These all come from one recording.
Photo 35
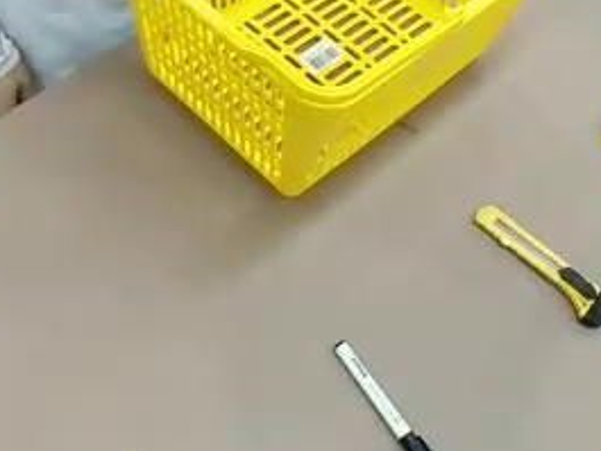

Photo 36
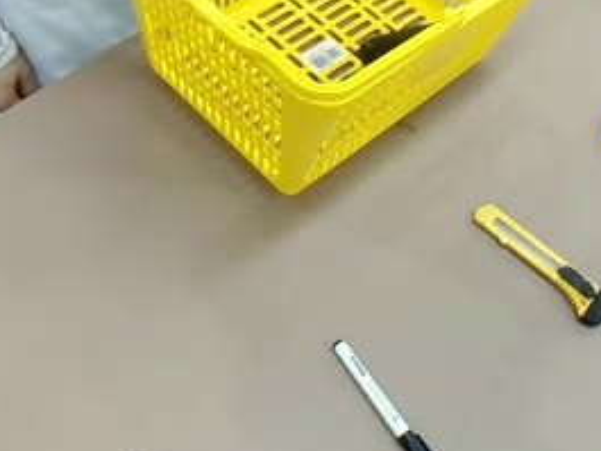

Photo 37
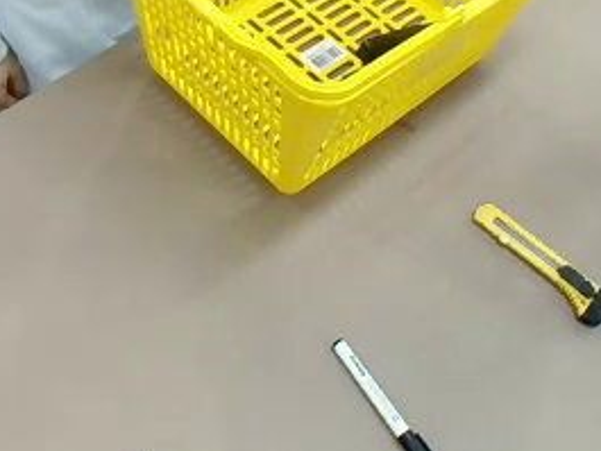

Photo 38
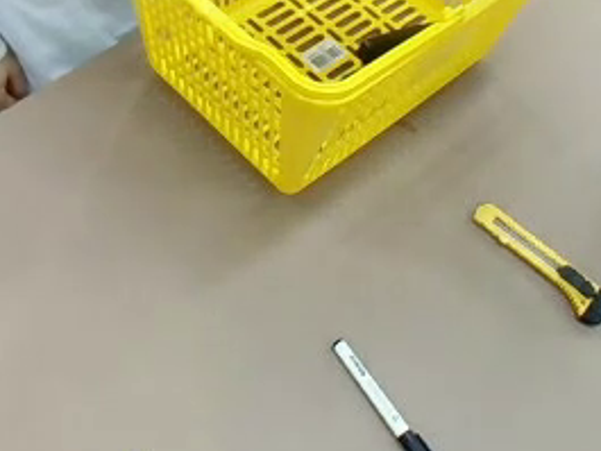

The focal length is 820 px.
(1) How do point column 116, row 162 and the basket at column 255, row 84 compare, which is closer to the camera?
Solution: The basket at column 255, row 84.
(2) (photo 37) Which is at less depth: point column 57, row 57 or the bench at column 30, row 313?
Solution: The bench at column 30, row 313.
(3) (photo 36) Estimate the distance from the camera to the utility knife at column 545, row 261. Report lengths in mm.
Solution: Approximately 692 millimetres.
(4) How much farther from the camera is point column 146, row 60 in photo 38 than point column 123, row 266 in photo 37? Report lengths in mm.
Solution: 104 millimetres.
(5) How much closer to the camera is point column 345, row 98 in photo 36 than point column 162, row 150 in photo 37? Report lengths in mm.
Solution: 172 millimetres.
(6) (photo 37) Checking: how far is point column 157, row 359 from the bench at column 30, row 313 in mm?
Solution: Approximately 106 millimetres.
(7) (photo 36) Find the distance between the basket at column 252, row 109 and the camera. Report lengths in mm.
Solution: Approximately 606 millimetres.
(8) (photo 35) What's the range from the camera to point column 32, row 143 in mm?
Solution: Approximately 683 millimetres.
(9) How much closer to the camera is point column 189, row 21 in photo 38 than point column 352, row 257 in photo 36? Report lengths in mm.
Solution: 88 millimetres.
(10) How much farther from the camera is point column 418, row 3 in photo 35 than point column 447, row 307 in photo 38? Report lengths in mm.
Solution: 163 millimetres.
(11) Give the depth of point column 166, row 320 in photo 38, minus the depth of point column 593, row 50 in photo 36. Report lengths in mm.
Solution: -226 millimetres.
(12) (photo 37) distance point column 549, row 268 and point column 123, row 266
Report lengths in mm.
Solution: Approximately 361 millimetres.
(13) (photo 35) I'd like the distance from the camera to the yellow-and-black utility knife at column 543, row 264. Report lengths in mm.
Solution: Approximately 691 millimetres.
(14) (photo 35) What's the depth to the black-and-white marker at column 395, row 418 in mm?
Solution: Approximately 601 millimetres.
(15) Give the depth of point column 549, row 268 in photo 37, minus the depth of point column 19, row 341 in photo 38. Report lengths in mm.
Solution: 93 millimetres.
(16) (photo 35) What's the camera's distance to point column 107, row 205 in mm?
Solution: Approximately 664 millimetres.
